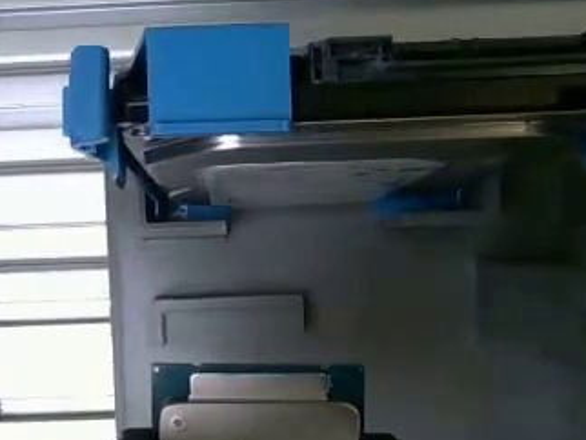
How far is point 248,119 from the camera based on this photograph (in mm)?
129

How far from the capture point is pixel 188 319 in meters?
0.270

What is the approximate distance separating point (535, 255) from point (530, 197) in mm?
23

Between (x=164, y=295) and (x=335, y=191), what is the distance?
0.086 metres

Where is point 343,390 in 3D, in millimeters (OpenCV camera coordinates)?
(10, 34, 145)

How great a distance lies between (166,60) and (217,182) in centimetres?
6.9

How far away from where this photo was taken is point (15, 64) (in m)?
0.284

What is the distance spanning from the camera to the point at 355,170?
0.185 m

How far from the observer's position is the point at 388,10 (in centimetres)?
29.8

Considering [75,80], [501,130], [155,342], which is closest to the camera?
[75,80]

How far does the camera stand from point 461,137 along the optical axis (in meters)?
0.144

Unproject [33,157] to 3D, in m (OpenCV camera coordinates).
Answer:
(-0.106, -0.026, 0.283)

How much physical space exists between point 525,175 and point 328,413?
0.184 metres

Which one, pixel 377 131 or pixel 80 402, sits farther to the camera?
pixel 80 402

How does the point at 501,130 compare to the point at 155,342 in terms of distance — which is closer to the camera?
the point at 501,130

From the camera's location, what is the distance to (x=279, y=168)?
173 millimetres

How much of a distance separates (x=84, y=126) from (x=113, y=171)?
32 millimetres

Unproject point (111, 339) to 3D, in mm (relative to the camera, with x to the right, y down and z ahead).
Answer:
(-72, 48, 278)

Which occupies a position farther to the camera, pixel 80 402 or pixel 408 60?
pixel 80 402

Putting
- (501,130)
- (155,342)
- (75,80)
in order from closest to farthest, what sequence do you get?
1. (75,80)
2. (501,130)
3. (155,342)

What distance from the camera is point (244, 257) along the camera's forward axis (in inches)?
11.13

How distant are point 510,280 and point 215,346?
0.107 m

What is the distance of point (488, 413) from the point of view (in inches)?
11.42
